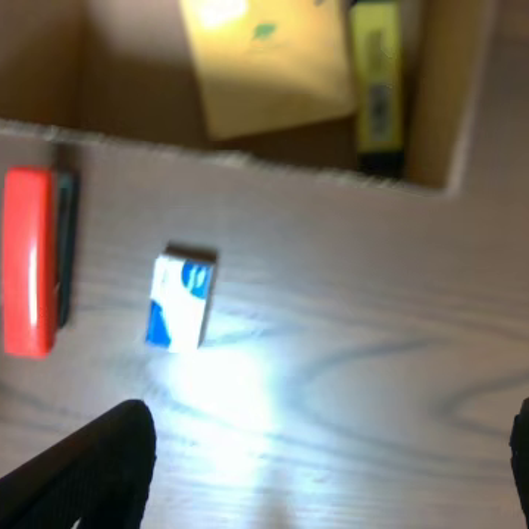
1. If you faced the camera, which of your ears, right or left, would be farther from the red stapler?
left
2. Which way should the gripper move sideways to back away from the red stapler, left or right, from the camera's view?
right
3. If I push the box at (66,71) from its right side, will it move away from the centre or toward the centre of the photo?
away from the centre
